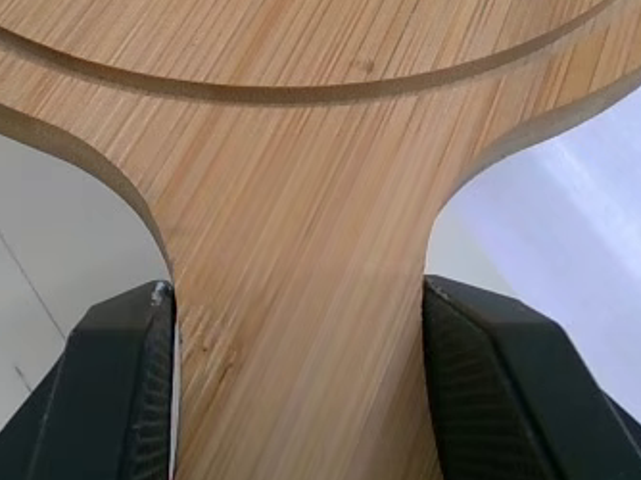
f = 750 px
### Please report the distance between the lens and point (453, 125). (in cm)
approx. 11.1cm

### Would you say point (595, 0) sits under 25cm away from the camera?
yep

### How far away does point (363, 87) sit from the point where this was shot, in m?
approx. 0.113m

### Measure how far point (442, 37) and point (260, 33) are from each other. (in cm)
approx. 2.8cm

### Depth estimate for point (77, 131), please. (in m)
approx. 0.105m

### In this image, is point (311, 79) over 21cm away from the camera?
nope

